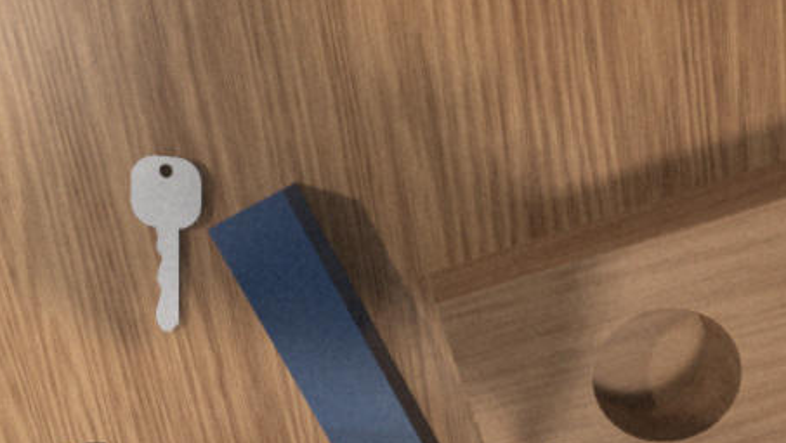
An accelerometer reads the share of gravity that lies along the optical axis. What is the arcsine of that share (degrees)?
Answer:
around 78 deg
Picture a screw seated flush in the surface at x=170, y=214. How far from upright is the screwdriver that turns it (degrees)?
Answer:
around 0 deg
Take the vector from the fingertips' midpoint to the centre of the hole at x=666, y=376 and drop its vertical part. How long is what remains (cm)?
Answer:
around 8 cm
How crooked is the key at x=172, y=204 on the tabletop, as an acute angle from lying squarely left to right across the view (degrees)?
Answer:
around 86 deg
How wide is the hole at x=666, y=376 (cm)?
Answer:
around 3 cm
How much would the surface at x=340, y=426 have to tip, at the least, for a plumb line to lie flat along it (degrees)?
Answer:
around 90 deg
